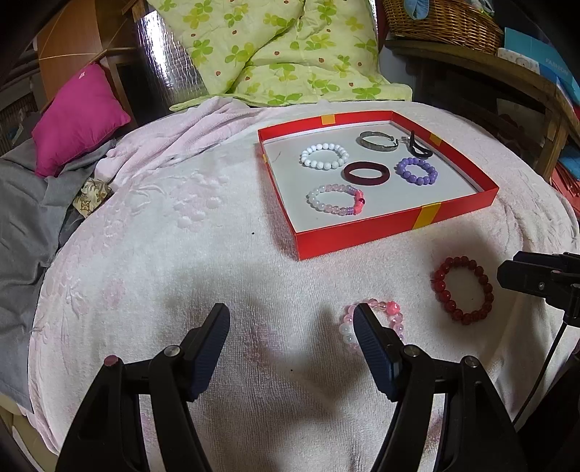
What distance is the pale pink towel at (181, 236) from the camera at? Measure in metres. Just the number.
0.232
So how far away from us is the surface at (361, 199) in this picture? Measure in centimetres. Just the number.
21.1
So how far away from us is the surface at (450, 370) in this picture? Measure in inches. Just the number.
2.4
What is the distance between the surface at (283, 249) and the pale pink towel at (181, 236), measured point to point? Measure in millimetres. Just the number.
123
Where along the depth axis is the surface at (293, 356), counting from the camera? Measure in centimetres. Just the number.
13.9
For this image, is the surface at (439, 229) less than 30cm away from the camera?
Yes
